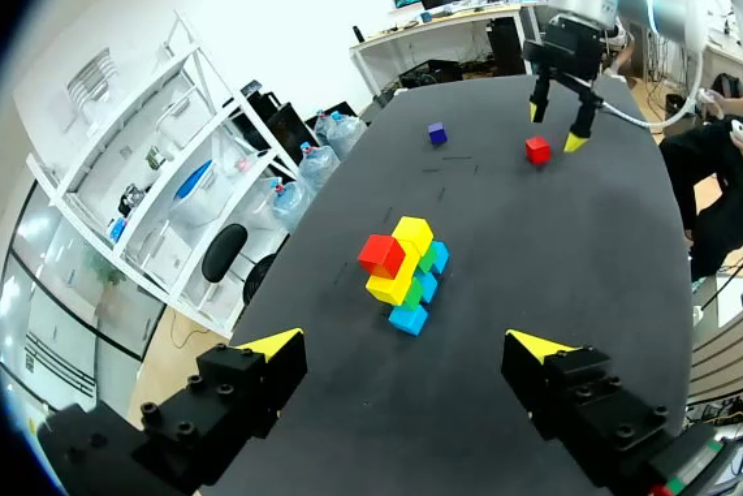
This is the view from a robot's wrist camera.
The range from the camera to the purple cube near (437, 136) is 52.0 cm.
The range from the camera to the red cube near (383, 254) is 25.0 cm.
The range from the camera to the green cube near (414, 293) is 29.3 cm.
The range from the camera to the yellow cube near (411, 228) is 29.5 cm.
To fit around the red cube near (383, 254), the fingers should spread 3.8 cm.
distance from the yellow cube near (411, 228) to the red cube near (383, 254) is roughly 5.8 cm
